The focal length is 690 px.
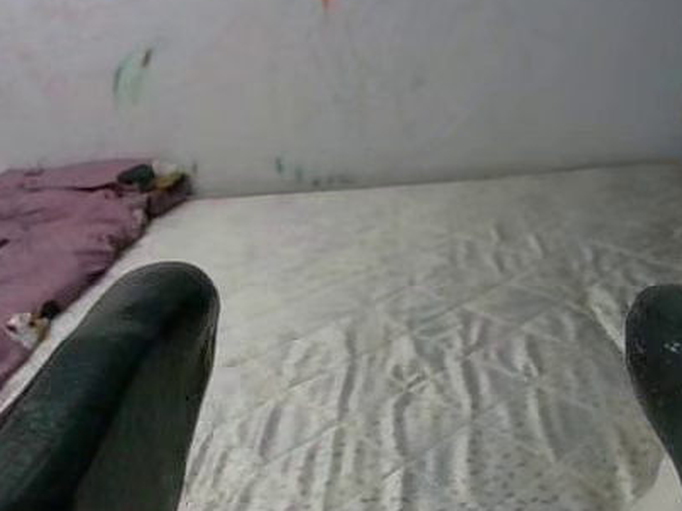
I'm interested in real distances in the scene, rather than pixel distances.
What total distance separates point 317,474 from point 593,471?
0.850 ft

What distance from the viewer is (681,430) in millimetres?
86

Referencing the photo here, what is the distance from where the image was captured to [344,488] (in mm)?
645

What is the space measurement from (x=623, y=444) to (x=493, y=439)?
4.90 inches

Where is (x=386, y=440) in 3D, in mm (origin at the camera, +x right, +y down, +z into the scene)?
(47, 188, 699)

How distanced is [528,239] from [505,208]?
14.7cm

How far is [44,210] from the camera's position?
4.560ft

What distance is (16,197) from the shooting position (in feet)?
4.73

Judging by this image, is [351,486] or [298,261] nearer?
[351,486]

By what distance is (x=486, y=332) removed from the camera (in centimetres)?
86.4

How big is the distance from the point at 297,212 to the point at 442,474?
0.79m

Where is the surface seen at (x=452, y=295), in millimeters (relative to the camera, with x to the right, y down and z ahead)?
(158, 56, 966)

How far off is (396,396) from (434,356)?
0.297 ft

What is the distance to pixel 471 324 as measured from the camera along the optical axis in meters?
0.89

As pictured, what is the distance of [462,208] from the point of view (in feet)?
4.14

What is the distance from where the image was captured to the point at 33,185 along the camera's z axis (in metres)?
1.47

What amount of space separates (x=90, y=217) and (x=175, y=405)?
133.7 centimetres

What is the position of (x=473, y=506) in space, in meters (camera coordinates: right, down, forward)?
(0.117, 0.222, 0.601)

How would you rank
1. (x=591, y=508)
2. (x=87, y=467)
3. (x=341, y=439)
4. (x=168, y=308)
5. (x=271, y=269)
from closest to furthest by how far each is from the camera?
(x=87, y=467), (x=168, y=308), (x=591, y=508), (x=341, y=439), (x=271, y=269)

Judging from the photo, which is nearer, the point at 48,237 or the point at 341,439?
the point at 341,439

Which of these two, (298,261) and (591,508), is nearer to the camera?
(591,508)

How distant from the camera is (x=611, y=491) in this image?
1.959 feet

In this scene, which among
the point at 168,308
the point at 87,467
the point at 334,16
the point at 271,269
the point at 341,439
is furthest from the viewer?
the point at 334,16
